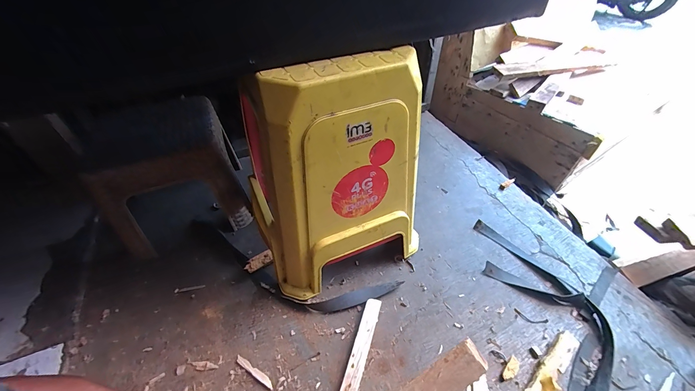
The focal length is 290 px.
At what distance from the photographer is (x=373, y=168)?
1.735 feet

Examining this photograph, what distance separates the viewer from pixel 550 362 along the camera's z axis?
0.556m

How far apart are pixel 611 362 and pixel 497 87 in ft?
3.064

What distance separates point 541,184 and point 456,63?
57.9 cm

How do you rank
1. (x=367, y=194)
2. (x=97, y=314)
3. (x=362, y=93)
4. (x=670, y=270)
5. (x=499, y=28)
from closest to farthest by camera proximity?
(x=362, y=93) → (x=367, y=194) → (x=97, y=314) → (x=670, y=270) → (x=499, y=28)

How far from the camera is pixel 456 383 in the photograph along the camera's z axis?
27.9cm

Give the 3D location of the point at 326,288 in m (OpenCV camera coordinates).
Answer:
(-0.050, 0.219, 0.692)

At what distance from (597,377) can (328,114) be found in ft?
2.242

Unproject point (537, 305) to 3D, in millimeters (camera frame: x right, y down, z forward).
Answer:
(425, 247, 657)

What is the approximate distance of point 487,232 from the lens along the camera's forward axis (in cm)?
78.9

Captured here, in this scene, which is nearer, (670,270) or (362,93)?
(362,93)

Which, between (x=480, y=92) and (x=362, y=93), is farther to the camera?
(x=480, y=92)

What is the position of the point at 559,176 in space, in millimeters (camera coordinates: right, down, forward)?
(738, -66, 1022)

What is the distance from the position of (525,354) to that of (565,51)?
1219mm

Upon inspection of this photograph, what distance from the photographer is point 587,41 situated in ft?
4.218

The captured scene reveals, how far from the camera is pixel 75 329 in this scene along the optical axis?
0.628 metres

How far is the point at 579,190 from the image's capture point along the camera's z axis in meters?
1.093

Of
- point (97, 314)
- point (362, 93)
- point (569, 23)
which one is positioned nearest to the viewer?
point (362, 93)

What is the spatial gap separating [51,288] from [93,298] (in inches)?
4.38

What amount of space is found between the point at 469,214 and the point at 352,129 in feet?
1.793

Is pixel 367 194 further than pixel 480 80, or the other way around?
pixel 480 80

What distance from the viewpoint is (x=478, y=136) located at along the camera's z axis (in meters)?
1.234

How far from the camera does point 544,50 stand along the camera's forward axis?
1.173 meters
